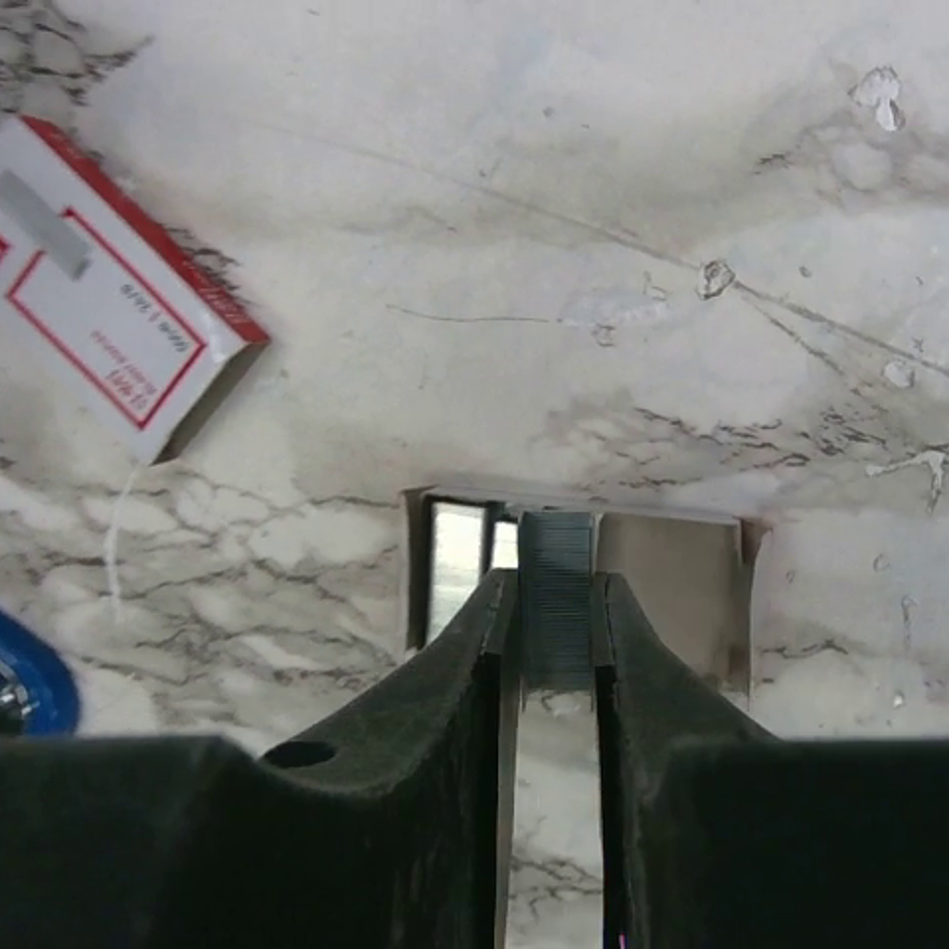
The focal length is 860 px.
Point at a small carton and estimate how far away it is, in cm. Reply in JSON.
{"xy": [74, 267], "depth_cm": 18.3}
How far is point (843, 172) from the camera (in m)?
0.165
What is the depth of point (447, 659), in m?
0.101
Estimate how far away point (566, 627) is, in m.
0.146
